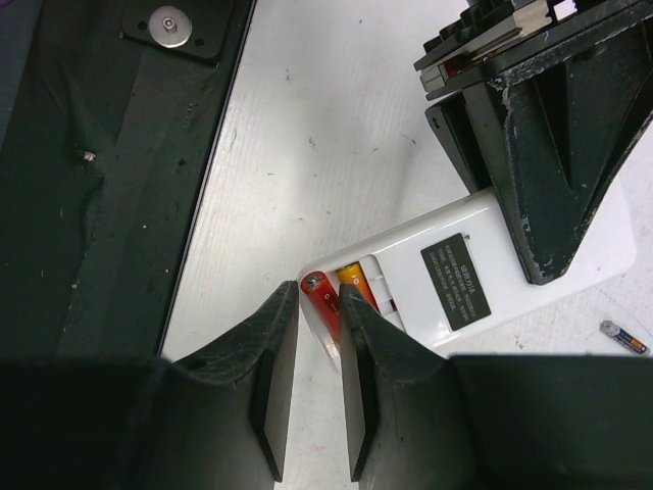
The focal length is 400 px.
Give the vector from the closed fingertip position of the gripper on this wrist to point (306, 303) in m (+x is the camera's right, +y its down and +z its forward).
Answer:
(-0.004, 0.004, 0.004)

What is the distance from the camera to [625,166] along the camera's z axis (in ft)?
1.102

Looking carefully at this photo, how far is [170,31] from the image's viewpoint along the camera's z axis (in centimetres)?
28.2

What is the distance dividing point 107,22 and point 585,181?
0.312 metres

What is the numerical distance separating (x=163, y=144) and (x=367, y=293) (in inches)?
8.08

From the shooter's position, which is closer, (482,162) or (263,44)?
(482,162)

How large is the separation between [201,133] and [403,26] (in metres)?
0.178

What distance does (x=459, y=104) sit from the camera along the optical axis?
0.167 m

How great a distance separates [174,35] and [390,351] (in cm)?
28.7

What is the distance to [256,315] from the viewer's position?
0.109 metres

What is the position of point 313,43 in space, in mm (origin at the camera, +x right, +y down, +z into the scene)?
(-8, -152, 303)

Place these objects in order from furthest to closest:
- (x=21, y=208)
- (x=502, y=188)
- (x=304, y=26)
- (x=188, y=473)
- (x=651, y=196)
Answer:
(x=651, y=196) → (x=304, y=26) → (x=21, y=208) → (x=502, y=188) → (x=188, y=473)

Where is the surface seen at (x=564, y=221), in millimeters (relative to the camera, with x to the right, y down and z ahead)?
(92, -9, 152)

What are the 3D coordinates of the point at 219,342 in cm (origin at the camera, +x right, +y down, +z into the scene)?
(-2.4, 2.2, 9.0)

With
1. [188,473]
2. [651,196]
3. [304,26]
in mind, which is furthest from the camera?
[651,196]

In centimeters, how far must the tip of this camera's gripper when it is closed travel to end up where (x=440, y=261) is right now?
5.1

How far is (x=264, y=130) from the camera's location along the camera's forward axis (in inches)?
11.65

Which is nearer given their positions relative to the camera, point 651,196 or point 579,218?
point 579,218

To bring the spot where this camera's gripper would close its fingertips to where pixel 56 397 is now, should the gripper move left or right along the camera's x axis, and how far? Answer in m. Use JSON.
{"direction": "left", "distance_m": 0.019}

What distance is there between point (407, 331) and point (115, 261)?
0.214 meters

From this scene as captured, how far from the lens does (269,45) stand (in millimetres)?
298

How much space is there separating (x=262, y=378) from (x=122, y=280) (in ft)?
0.813

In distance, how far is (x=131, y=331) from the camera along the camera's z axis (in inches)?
10.93

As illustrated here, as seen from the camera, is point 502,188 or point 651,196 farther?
point 651,196

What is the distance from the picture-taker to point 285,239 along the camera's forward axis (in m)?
0.295

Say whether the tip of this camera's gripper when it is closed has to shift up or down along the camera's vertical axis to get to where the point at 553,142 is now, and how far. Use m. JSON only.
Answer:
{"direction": "up", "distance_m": 0.055}

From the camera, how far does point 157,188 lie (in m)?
0.283
